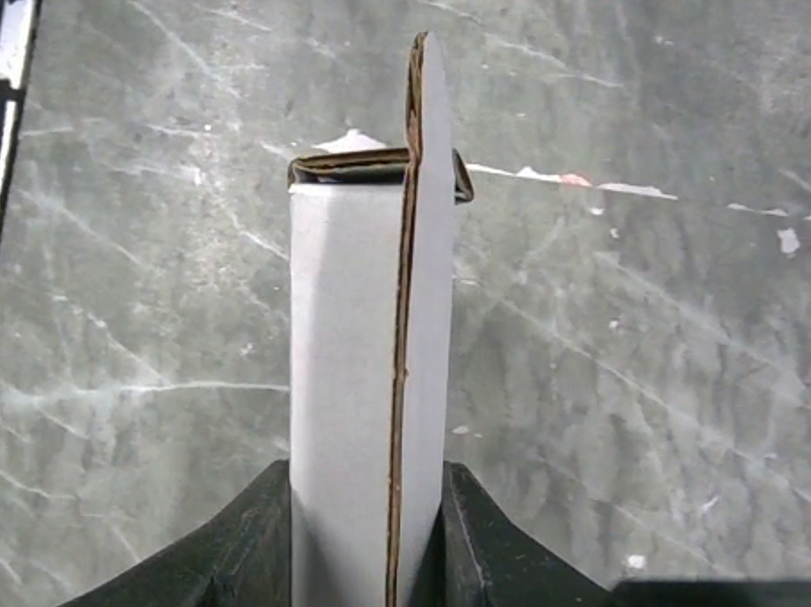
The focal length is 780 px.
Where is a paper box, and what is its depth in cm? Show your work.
Location: (372, 197)
Edges: (291, 425), (443, 426)
Size in the image = √((443 − 291)² + (426 − 425)²) = 152 px
Physical size ≈ 2.4 cm
Distance = focal length × physical size / size in the image = 780 × 2.4 / 152 = 12.3 cm
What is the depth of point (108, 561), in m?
0.255
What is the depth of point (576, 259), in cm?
24.7
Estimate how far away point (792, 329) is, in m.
0.242
